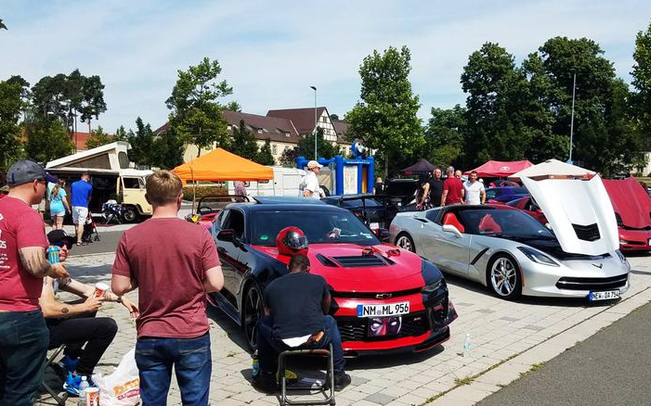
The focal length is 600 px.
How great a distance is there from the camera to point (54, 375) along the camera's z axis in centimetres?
541

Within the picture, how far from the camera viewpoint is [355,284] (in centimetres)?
567

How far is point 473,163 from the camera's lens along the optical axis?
6073 cm

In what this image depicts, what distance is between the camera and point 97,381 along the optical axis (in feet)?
14.5

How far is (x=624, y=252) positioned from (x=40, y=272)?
14235 mm

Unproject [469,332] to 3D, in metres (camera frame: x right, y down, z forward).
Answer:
(1.72, 1.55, 7.17)

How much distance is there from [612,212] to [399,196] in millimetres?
9482

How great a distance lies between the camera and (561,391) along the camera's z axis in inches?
203

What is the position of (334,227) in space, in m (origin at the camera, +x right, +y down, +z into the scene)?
(0.11, 0.30, 7.23)

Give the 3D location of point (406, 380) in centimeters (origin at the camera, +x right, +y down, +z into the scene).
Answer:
(73, 161, 545)

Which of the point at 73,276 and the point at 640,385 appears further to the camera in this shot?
the point at 73,276

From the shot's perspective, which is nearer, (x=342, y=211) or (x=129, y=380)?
(x=129, y=380)

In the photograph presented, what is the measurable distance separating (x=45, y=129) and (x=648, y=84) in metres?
41.0

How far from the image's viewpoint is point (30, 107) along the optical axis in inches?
1472

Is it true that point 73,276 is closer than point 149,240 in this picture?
No

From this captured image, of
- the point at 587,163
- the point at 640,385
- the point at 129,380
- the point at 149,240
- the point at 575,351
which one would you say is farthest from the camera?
the point at 587,163

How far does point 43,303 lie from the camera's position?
167 inches

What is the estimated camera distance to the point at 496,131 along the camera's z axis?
5717 cm

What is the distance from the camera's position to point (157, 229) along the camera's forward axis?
129 inches

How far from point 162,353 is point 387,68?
52.7m

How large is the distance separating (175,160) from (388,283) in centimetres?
5386

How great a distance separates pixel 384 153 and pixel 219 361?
164 feet

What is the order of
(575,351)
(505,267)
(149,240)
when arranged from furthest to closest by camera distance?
1. (505,267)
2. (575,351)
3. (149,240)
